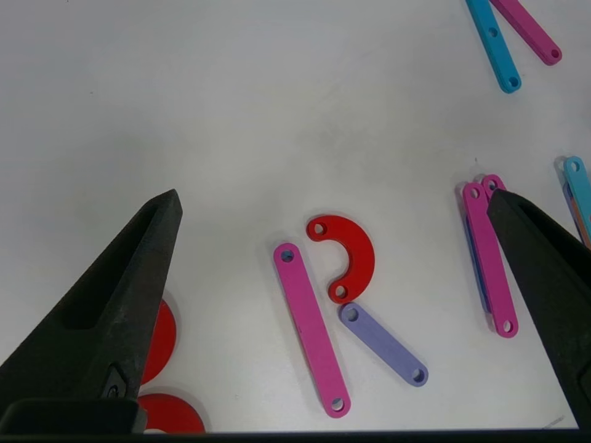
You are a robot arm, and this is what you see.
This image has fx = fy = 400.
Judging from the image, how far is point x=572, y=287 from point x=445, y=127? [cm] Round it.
~29 cm.
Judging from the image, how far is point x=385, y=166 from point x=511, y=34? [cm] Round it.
~20 cm.
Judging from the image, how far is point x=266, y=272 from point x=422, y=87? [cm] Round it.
~21 cm.
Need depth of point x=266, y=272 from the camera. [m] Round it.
~0.30 m.
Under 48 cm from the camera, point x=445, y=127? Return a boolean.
True
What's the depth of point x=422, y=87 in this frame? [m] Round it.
~0.35 m.
